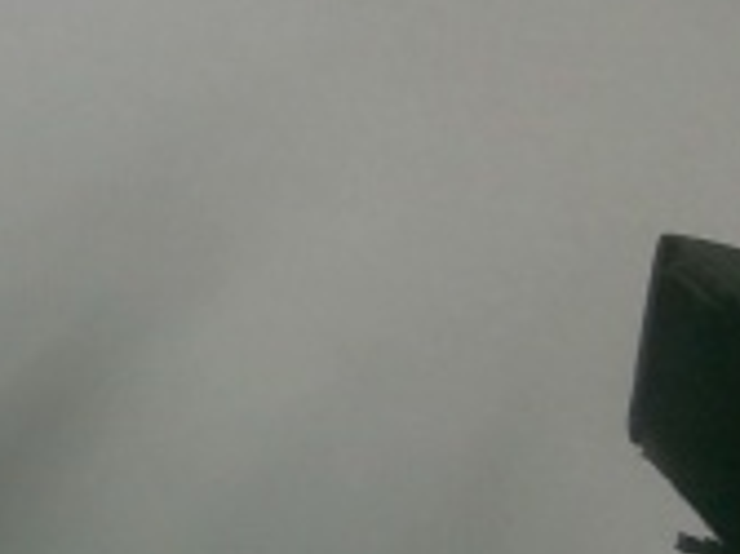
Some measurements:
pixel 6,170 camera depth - 0.156 metres
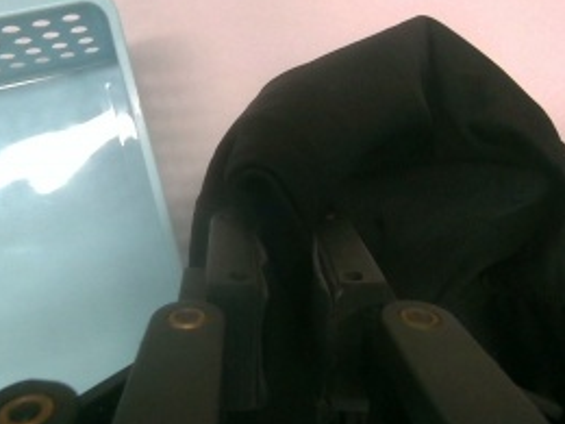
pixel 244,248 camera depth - 0.092 metres
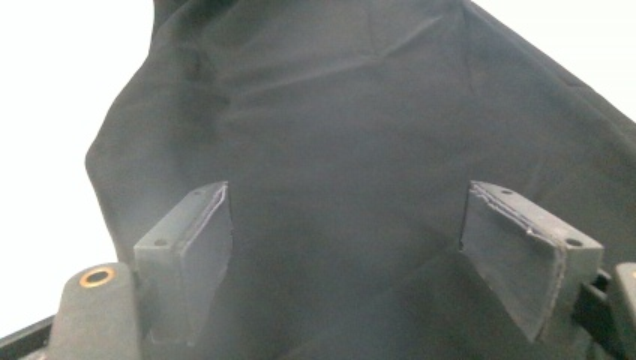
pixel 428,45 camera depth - 0.181 metres
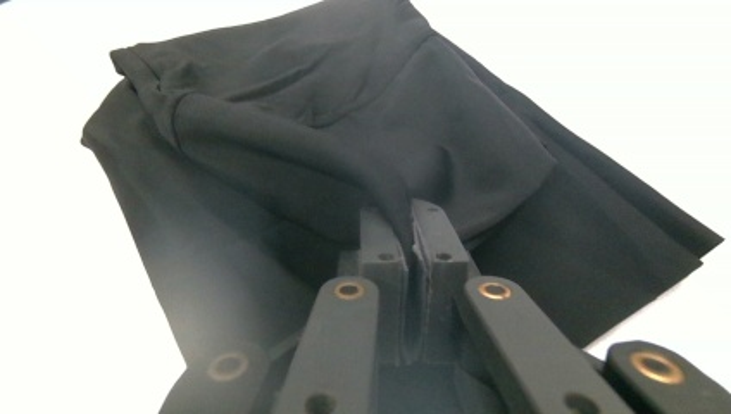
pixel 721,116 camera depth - 0.191 metres
